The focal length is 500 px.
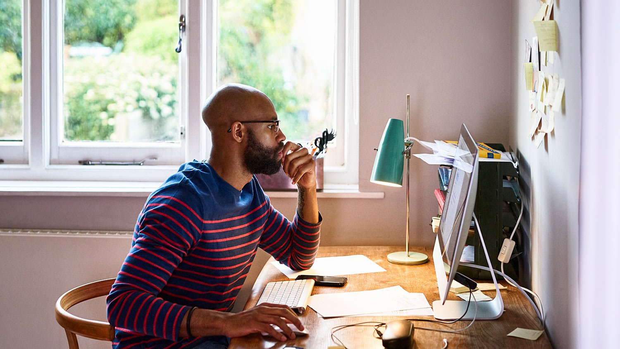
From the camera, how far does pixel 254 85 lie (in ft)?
7.75

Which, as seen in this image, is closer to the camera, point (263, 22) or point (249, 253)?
point (249, 253)

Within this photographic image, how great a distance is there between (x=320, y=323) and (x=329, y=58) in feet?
4.76

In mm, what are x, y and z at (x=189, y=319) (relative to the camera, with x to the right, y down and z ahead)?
(-273, 328, 1141)

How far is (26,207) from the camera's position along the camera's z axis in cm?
221

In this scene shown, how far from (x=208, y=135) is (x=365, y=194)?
79cm

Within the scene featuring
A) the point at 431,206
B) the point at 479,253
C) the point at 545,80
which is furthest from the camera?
the point at 431,206

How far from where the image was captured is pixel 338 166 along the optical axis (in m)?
2.32

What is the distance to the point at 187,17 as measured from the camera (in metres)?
2.30

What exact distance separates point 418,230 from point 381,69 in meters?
0.67

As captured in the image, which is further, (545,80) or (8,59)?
(8,59)

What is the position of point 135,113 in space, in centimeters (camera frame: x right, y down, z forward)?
(-84, -29, 243)

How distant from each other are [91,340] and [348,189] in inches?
50.3

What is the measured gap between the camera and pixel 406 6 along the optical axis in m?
2.03

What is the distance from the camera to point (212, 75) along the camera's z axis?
7.66 ft

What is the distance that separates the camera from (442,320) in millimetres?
1201

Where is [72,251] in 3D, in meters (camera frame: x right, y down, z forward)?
(-1.01, 0.33, 2.14)

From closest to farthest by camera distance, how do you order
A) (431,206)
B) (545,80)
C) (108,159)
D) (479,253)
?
(545,80)
(479,253)
(431,206)
(108,159)

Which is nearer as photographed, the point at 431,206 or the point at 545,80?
the point at 545,80

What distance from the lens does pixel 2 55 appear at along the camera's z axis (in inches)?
96.0

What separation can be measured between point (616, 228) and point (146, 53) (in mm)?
2161

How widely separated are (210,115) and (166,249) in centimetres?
47

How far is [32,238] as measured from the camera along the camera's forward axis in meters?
2.15
